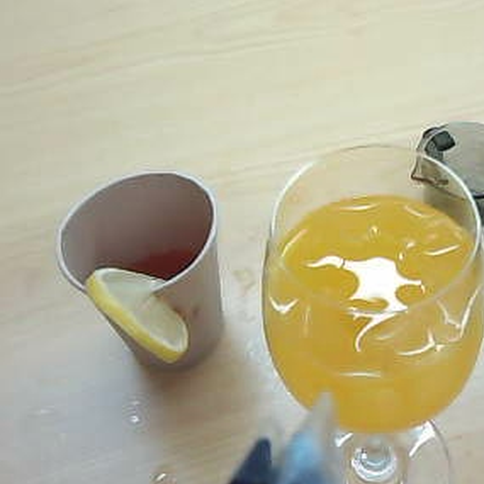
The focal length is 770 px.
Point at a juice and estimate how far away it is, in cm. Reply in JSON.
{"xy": [376, 309], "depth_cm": 22.2}
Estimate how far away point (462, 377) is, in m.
0.258
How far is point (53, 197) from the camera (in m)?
0.504
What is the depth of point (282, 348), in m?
0.247
